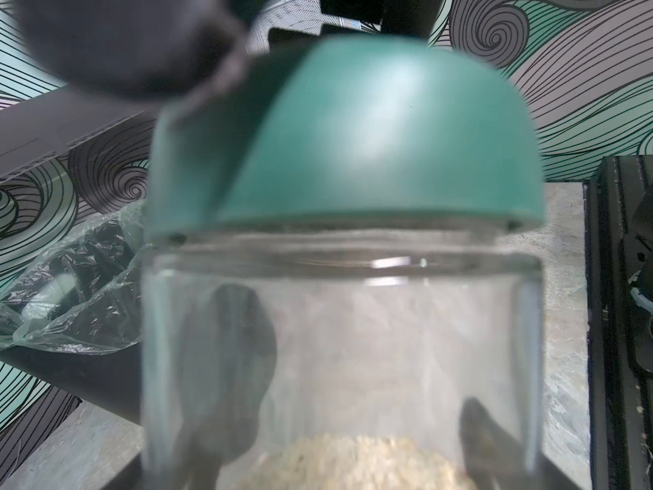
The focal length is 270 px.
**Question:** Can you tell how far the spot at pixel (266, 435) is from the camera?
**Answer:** approx. 7.4 cm

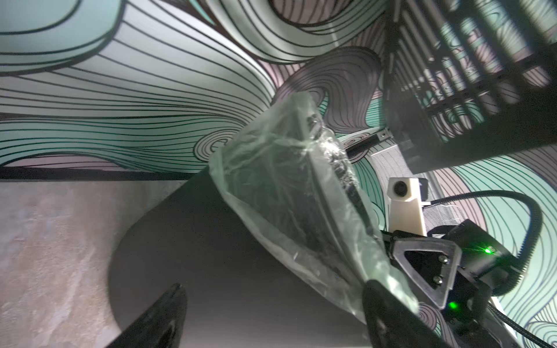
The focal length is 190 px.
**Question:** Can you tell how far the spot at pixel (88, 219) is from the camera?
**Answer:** approx. 21.6 cm

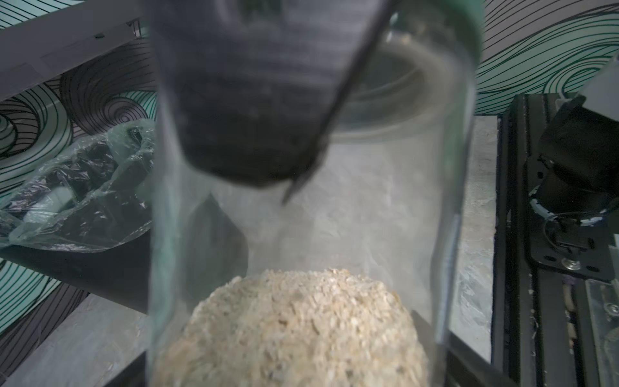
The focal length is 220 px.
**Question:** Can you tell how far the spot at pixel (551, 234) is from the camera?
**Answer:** approx. 28.8 cm

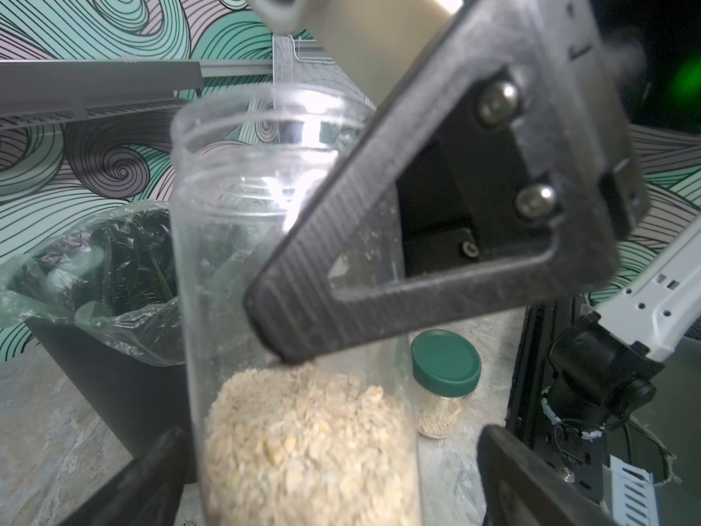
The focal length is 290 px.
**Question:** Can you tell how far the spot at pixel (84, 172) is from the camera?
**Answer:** approx. 50.5 cm

